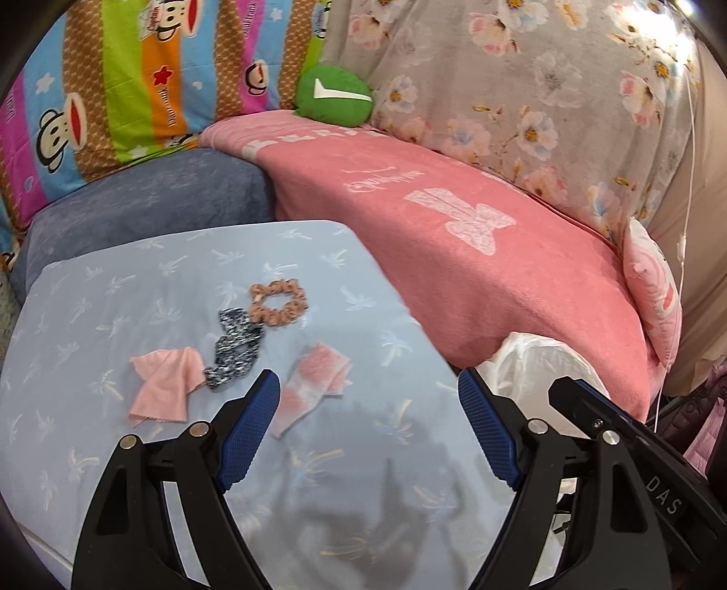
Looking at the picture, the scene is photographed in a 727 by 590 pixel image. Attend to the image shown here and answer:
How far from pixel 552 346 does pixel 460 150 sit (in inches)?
34.89

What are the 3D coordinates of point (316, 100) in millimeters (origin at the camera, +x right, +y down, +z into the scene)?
(-227, -835, 957)

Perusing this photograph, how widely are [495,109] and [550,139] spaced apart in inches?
8.78

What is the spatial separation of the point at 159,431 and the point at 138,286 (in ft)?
0.718

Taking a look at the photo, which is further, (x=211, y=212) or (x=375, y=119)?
(x=375, y=119)

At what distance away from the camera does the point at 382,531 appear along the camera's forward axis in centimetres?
17.2

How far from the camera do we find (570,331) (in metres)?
0.380

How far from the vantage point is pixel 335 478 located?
7.95 inches

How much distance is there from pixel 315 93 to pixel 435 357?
3.813ft

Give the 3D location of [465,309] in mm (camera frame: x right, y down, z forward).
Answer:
(170, 22, 477)

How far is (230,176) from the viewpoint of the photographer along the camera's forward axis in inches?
24.47

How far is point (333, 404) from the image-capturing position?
0.256 m

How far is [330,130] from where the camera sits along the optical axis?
0.876 m

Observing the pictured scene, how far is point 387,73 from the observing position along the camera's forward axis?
35.84 inches

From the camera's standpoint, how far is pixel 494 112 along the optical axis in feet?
2.537

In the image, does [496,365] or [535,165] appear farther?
[535,165]

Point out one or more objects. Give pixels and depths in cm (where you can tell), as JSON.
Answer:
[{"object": "blue cushion", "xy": [136, 204]}, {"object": "black-and-white scrunchie", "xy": [234, 352], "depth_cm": 25.9}, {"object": "green round cushion", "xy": [334, 93], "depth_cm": 96.0}, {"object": "floral quilt", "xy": [523, 91], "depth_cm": 65.9}, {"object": "striped monkey-print pillow", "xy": [114, 91]}, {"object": "pink blanket", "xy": [455, 254], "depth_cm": 45.7}]

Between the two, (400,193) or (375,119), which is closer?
(400,193)
